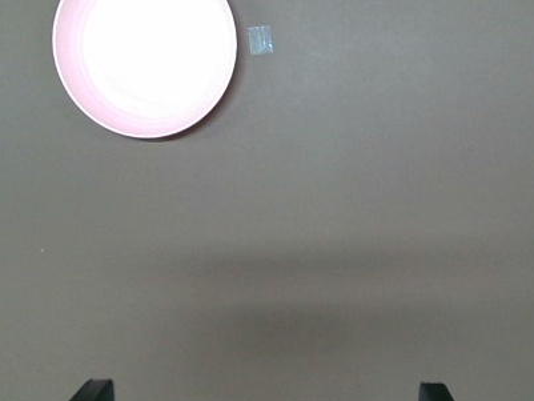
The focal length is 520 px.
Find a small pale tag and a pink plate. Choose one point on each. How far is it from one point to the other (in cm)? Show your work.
Small pale tag: pixel (260, 40), depth ≈ 56.3 cm
Pink plate: pixel (147, 43), depth ≈ 56.1 cm
Offset across the image ≈ 12.3 cm
Depth offset = 56.3 - 56.1 = 0.2 cm
Distance = sqrt(offset across the image^2 + depth offset^2) = sqrt(12.3^2 + 0.2^2) = 12.3 cm
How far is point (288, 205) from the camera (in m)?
0.583
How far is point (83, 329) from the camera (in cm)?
61.0
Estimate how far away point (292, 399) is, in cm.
60.8
